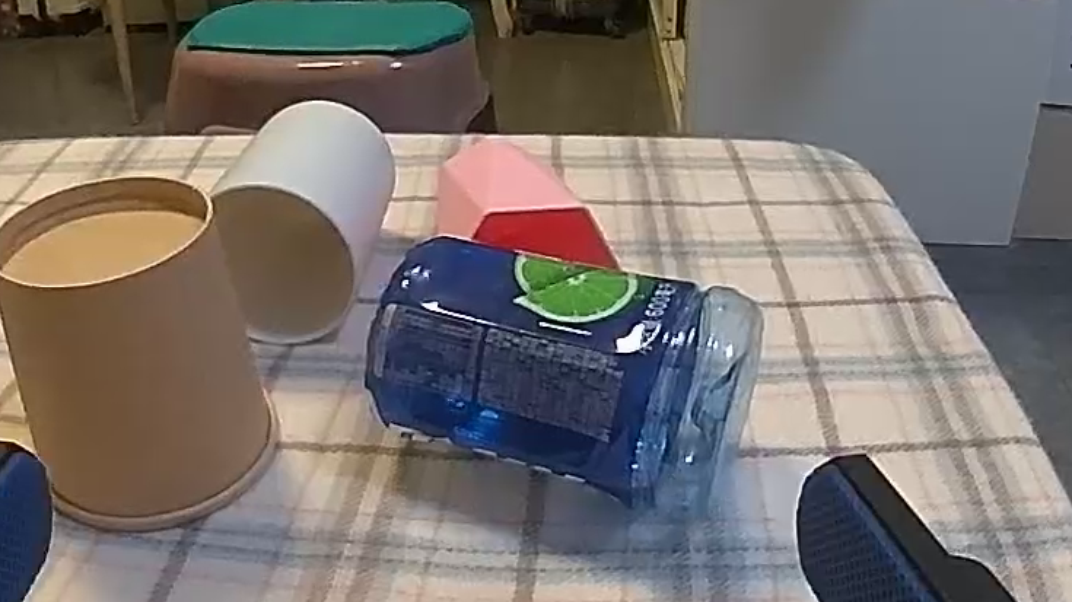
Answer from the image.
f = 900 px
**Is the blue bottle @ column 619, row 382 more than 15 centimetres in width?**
No.

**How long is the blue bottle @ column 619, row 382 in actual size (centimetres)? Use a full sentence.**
At its longest, the blue bottle @ column 619, row 382 measures roughly 11.1 centimetres.

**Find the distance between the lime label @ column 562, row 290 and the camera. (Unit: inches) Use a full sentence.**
Relative to the camera, the lime label @ column 562, row 290 sits at a depth of 10.2 inches.

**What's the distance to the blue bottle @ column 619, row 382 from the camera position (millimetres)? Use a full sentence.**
Looking through the camera, the blue bottle @ column 619, row 382 is about 231 millimetres away.

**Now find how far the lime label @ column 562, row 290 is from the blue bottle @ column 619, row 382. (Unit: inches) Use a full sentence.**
Taking depth into account, the blue bottle @ column 619, row 382 and the lime label @ column 562, row 290 are 1.4 inches apart.

